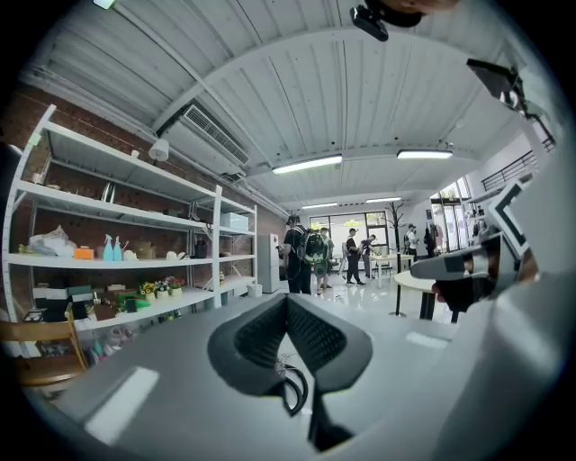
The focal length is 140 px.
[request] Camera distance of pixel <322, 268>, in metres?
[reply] 2.930m
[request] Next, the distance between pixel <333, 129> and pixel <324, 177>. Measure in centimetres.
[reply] 152.0cm
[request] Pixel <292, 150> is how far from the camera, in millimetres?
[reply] 2170mm
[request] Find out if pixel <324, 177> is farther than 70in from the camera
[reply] Yep
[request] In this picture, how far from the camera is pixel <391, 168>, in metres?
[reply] 2.559m
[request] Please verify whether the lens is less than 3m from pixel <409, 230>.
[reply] Nope
